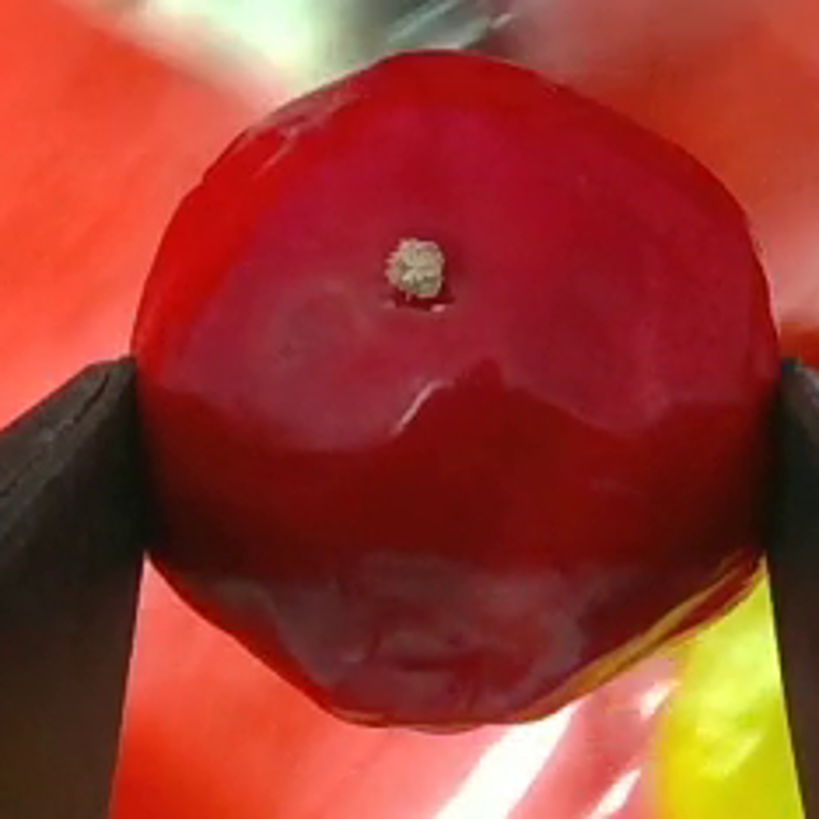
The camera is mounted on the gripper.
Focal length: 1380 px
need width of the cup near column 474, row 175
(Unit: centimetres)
I can't see the cup here.
